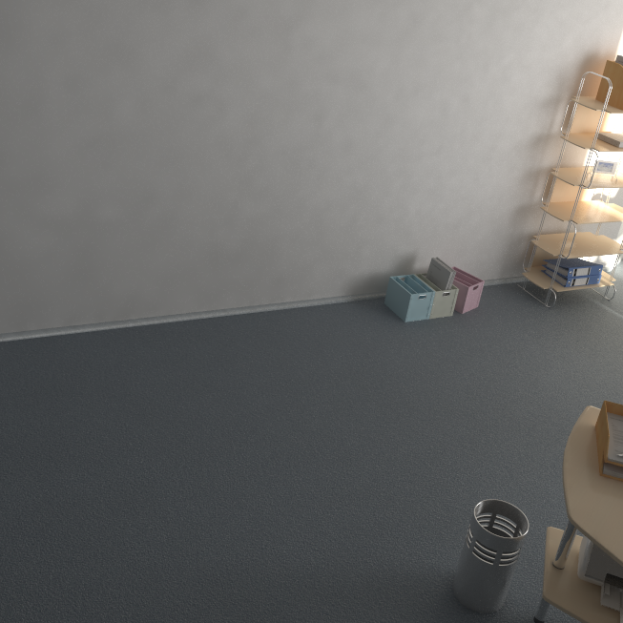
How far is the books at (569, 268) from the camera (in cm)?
592.4
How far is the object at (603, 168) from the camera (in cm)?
561.5
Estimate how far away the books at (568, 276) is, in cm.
593.9
